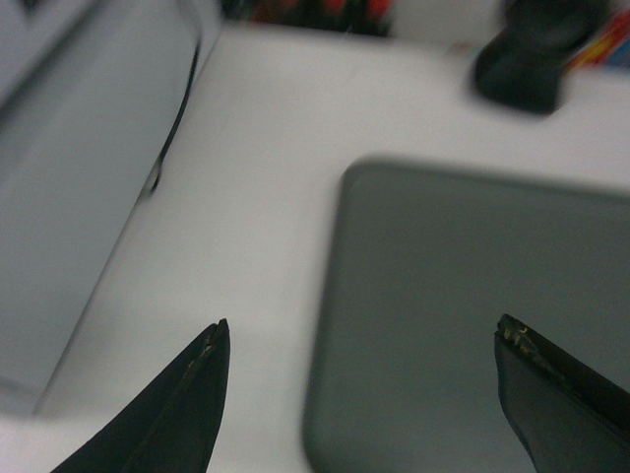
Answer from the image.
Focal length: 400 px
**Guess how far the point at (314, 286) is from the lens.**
30.6cm

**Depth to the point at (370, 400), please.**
25.5cm

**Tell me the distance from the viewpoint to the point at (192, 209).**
34.4cm

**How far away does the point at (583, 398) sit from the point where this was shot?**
7.2cm

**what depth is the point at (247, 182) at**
36.6cm

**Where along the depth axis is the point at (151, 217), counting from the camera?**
33.5cm

